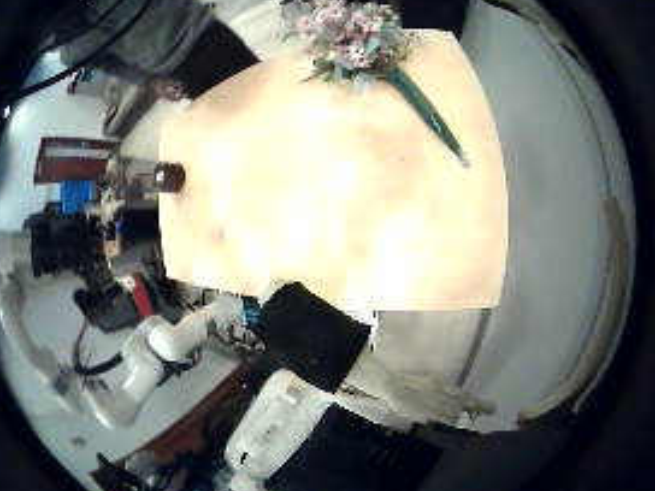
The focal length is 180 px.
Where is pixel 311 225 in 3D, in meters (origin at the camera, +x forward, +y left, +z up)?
(0.434, 0.037, 0.049)

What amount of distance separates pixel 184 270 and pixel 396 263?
30.13 inches

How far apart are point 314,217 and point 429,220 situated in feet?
0.86

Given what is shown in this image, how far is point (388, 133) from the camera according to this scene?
1.159 feet

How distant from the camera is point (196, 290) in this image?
1681mm

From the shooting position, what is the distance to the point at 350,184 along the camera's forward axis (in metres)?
0.40

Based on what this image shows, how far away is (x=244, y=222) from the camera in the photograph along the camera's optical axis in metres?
0.48

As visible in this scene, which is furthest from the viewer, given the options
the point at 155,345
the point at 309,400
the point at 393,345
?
the point at 393,345

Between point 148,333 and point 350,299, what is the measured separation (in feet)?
1.88

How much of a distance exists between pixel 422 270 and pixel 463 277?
105mm

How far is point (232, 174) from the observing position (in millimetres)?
467

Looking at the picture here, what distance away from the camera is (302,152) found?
40.8cm

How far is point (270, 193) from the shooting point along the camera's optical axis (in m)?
0.45

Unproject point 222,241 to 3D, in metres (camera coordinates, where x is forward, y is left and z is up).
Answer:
(0.517, 0.331, 0.008)

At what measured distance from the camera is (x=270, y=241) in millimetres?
471

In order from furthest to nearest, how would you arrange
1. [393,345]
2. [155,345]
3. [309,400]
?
[393,345] > [155,345] > [309,400]

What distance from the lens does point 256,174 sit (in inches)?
17.62

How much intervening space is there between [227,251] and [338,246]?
351mm

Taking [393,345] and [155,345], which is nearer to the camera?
[155,345]

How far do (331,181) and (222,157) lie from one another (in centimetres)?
36.0

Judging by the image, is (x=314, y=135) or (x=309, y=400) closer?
(x=309, y=400)

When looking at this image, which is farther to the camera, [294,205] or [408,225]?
[294,205]

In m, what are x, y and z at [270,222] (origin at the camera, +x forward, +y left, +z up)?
(0.461, 0.149, 0.060)
